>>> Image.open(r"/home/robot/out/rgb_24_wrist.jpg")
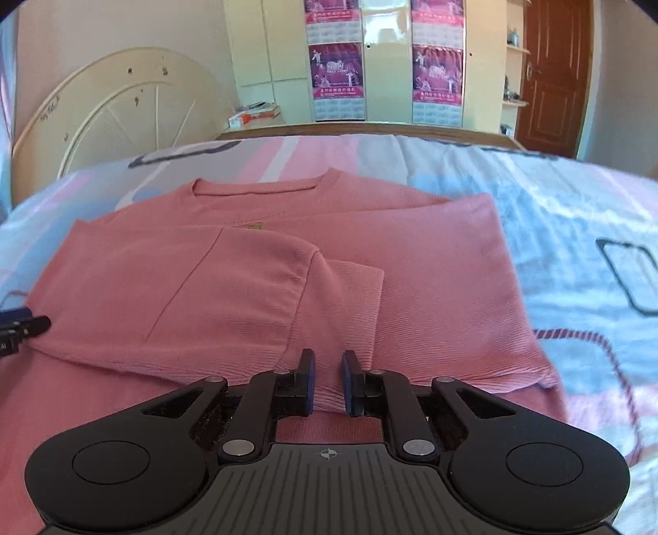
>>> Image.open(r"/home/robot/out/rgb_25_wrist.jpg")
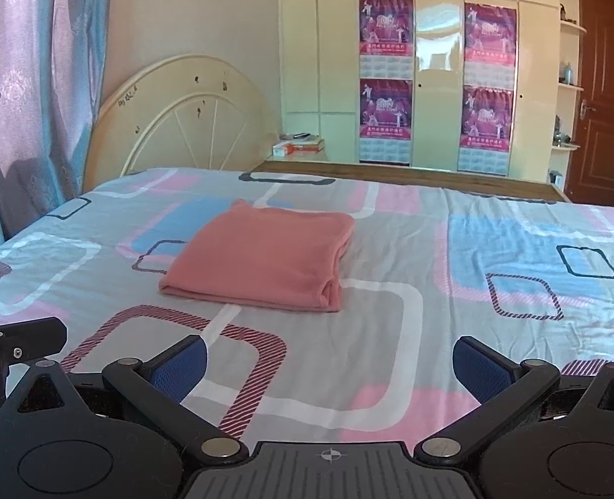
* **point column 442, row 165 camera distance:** 282.7 centimeters
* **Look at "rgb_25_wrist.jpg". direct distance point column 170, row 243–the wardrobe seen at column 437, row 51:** 260.0 centimeters
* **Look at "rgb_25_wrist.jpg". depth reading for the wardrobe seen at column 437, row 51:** 243.1 centimeters
